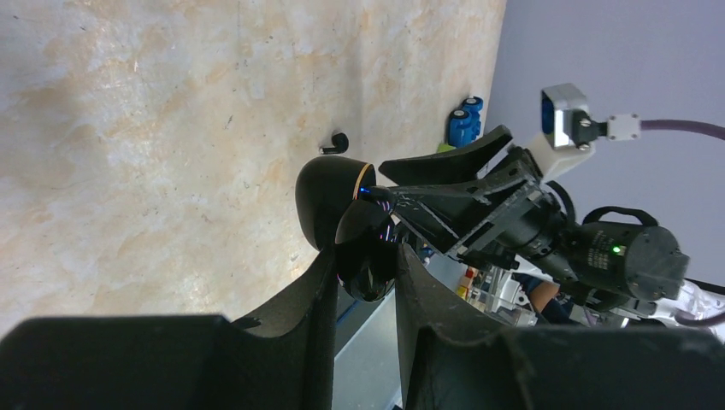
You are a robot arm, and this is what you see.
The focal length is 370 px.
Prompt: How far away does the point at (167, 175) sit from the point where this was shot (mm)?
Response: 226 millimetres

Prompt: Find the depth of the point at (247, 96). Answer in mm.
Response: 256 millimetres

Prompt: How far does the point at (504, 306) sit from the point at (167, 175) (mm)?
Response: 1208 millimetres

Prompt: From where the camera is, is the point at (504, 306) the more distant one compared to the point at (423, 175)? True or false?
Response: true

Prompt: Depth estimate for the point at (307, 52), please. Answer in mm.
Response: 289 millimetres

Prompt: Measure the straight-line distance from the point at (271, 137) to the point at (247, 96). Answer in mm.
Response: 38 millimetres

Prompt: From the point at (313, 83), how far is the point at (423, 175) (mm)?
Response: 130 millimetres

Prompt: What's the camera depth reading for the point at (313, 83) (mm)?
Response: 307 millimetres

